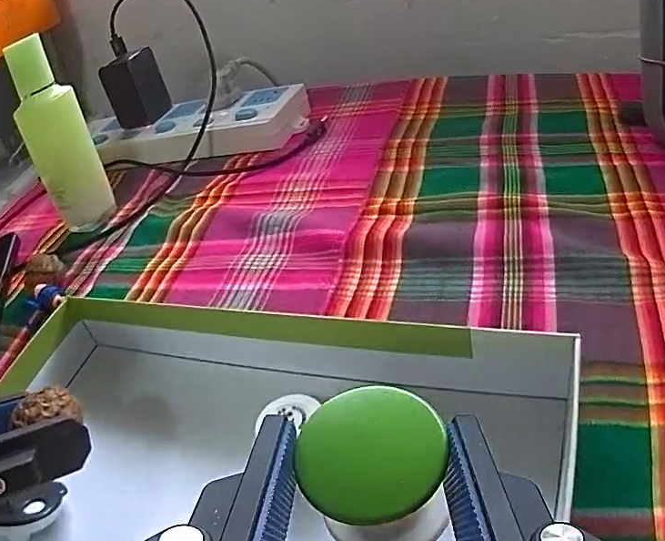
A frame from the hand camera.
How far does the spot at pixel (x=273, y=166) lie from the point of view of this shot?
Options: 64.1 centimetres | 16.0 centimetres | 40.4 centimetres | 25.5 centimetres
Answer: 40.4 centimetres
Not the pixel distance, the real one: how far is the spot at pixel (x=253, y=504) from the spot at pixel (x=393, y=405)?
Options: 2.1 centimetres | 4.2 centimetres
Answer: 4.2 centimetres
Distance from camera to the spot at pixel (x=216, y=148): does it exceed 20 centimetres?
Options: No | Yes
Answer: Yes
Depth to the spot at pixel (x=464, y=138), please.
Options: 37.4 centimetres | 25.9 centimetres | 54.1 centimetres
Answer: 37.4 centimetres
